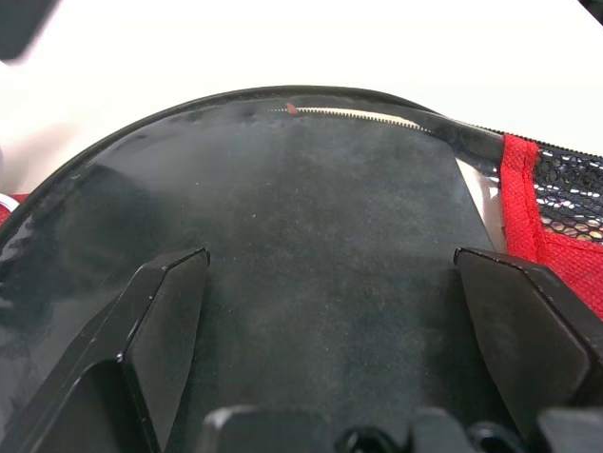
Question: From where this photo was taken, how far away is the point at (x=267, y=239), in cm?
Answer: about 11.6 centimetres

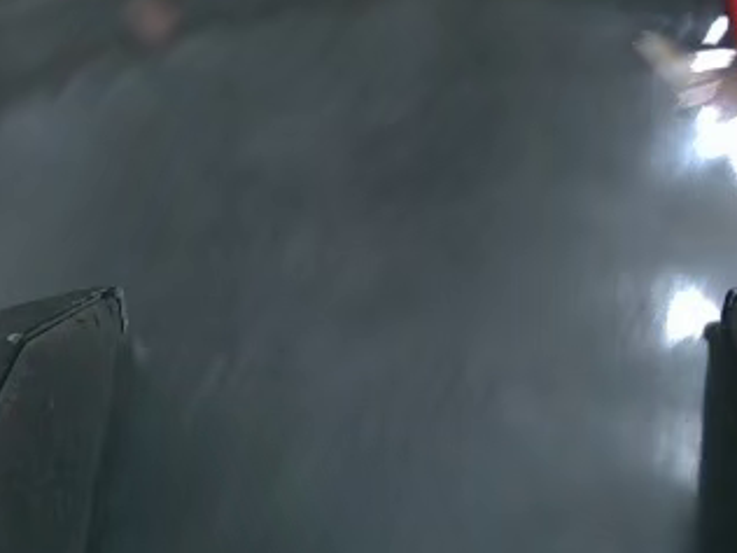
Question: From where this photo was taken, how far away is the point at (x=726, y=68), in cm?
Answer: about 12.6 centimetres

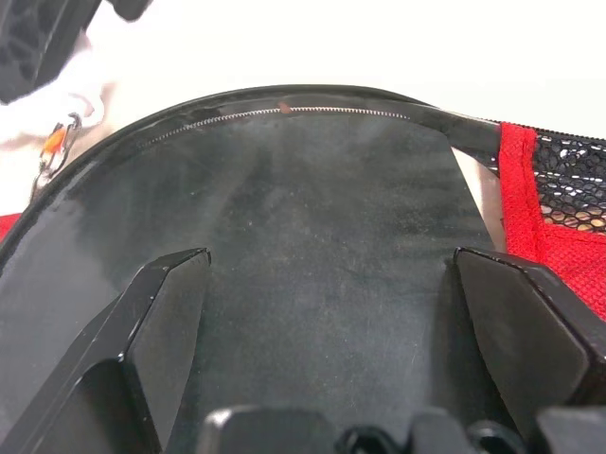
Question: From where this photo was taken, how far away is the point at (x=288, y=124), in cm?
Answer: about 15.2 centimetres

